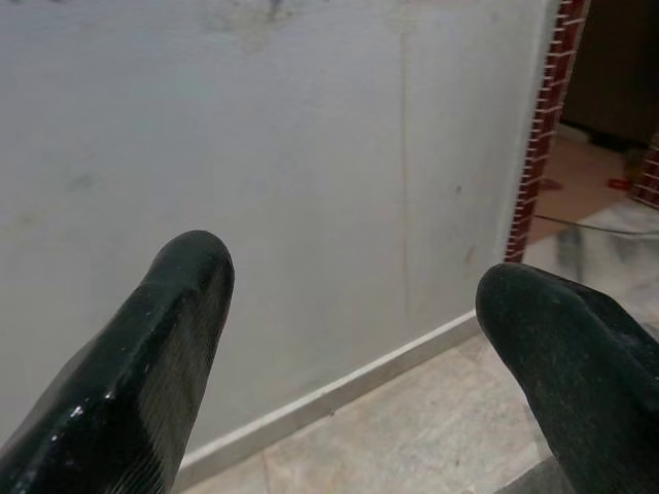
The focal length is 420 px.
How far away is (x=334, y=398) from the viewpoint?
0.93 m

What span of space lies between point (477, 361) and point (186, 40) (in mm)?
930

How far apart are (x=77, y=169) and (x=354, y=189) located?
39.6 cm

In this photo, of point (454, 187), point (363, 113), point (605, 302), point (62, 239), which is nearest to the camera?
point (605, 302)

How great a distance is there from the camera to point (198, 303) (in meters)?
0.08

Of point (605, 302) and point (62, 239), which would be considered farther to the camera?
point (62, 239)

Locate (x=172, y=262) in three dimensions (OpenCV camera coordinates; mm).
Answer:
(-33, 4, 85)

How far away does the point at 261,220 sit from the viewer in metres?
0.64

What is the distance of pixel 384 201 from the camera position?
0.75 metres

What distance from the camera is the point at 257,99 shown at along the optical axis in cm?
55.4

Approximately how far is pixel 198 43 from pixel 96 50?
0.11 meters

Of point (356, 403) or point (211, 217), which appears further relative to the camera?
point (356, 403)

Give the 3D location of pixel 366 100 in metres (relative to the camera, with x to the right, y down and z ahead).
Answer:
(0.049, -0.218, 0.632)

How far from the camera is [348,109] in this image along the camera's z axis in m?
0.62

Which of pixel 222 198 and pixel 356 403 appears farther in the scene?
pixel 356 403

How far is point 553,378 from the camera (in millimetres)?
78

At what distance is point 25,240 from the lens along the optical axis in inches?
19.49

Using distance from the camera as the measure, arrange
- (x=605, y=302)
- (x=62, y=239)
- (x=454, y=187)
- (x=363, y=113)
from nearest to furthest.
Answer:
(x=605, y=302) → (x=62, y=239) → (x=363, y=113) → (x=454, y=187)

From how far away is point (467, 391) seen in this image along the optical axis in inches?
38.43

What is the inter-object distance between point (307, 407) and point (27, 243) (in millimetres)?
613

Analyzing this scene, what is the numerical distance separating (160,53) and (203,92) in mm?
63

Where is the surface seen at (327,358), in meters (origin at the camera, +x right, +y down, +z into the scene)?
(-0.012, 0.237, 0.868)

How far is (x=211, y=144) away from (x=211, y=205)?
8.5 cm
